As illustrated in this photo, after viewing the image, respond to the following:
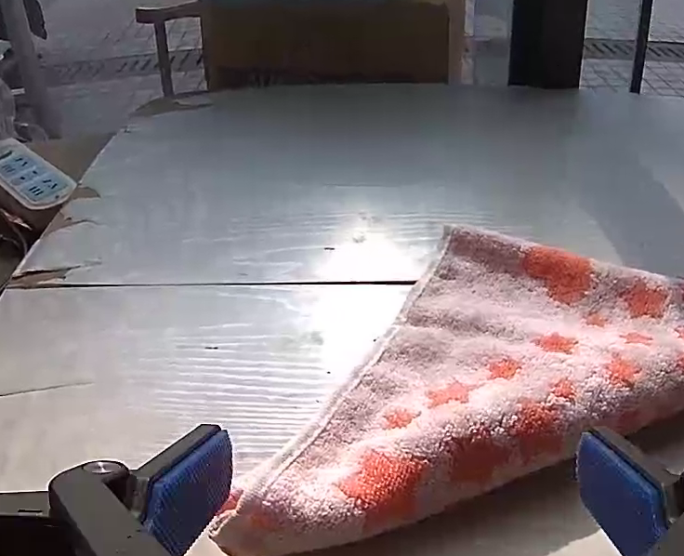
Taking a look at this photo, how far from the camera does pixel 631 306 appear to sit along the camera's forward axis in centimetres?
33.4

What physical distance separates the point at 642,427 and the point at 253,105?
466mm

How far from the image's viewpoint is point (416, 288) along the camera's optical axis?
363 mm

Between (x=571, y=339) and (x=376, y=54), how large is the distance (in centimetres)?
54.3

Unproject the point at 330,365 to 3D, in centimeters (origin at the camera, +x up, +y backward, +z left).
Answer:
(-4.3, -34.3, 0.6)

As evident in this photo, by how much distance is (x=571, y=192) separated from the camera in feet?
1.56

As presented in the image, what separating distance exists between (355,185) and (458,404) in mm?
252

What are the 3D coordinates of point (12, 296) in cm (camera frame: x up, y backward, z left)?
(-1.2, -40.5, 20.8)

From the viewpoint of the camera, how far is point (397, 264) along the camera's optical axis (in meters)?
0.41

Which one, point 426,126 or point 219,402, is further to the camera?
point 426,126

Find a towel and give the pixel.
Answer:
(508, 381)

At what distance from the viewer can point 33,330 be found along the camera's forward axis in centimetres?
37.6

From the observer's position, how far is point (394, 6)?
723mm

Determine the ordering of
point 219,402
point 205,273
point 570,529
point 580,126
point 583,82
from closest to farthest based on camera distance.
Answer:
point 570,529, point 219,402, point 205,273, point 580,126, point 583,82

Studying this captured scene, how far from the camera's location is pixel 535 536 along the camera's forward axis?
0.25 m

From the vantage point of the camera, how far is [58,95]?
0.72m

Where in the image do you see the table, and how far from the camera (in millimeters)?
[249, 353], 353 millimeters

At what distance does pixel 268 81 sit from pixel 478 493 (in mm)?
655

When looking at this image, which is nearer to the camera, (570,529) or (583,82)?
(570,529)
